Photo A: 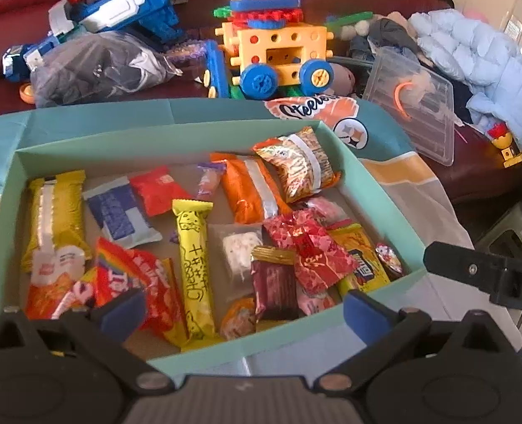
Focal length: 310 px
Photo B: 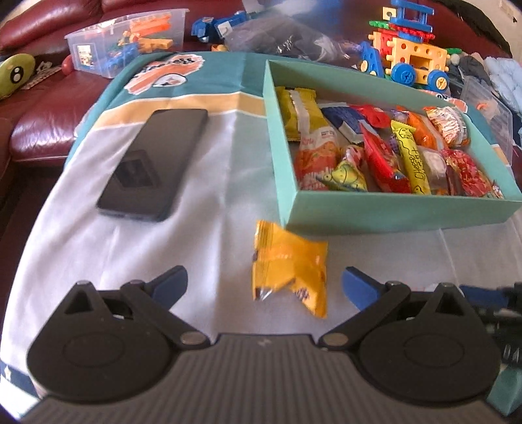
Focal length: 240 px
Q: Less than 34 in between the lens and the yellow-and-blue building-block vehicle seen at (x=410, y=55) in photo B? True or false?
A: True
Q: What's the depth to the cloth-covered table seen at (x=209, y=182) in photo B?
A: 8.5 in
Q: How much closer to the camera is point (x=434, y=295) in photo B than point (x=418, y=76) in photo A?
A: 30.0 in
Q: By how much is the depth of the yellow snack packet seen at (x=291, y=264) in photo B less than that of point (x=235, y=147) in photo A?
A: 8.3 in
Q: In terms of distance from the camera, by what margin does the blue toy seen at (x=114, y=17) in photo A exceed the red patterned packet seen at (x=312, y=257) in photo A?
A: 10.0 in
